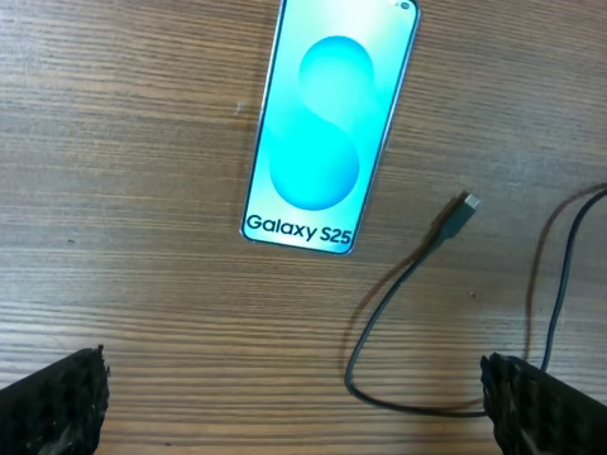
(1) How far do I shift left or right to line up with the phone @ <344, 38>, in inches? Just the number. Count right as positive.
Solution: 0.8
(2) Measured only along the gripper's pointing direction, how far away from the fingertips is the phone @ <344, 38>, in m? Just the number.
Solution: 0.161
